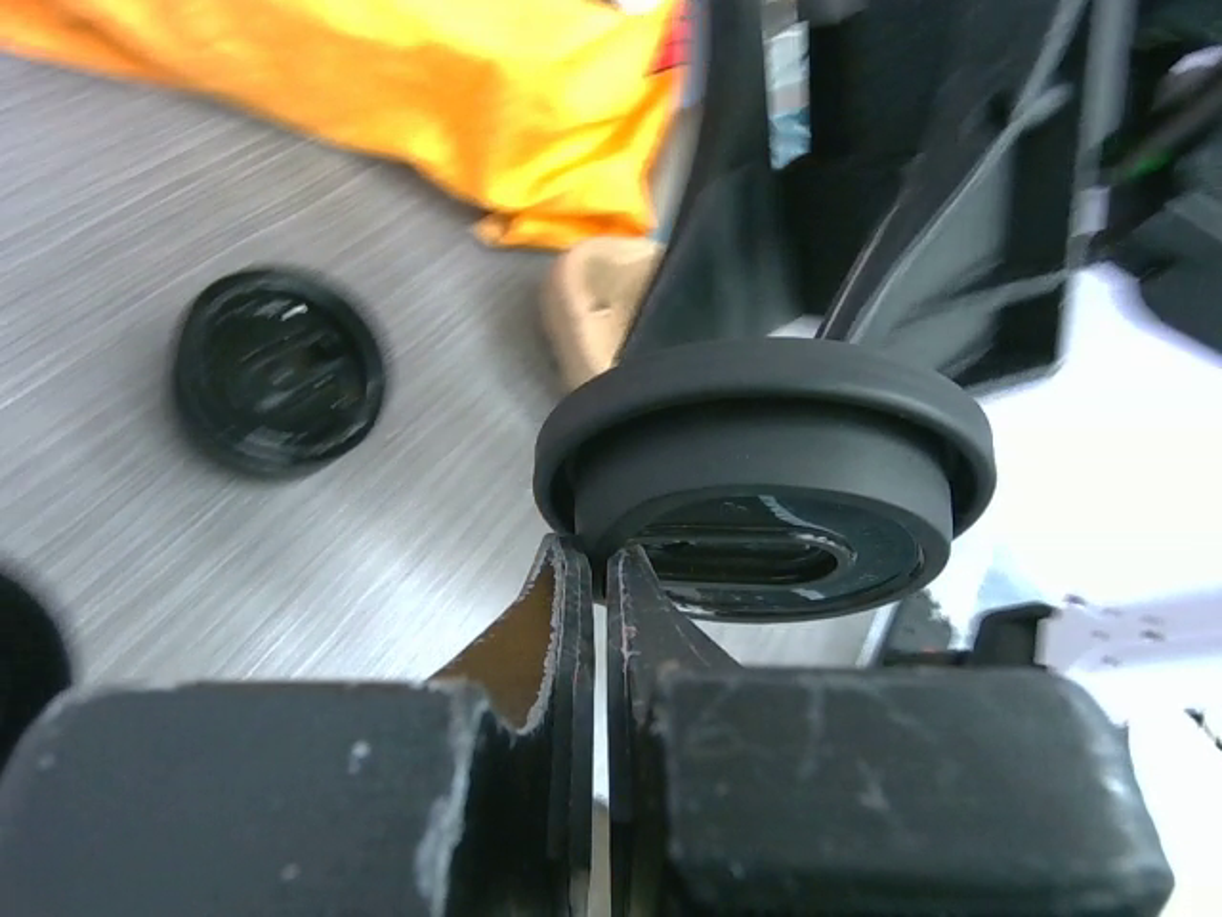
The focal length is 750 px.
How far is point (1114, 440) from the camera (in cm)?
71.2
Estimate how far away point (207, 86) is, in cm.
39.8
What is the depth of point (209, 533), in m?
0.357
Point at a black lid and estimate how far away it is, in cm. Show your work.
Position in the image: (277, 367)
Edges: (174, 372), (384, 372)
Apparent span = 384 - 174 = 210 px
Real span: about 8.5 cm
Depth = focal length * real span / apparent span = 750 * 8.5 / 210 = 30.4 cm
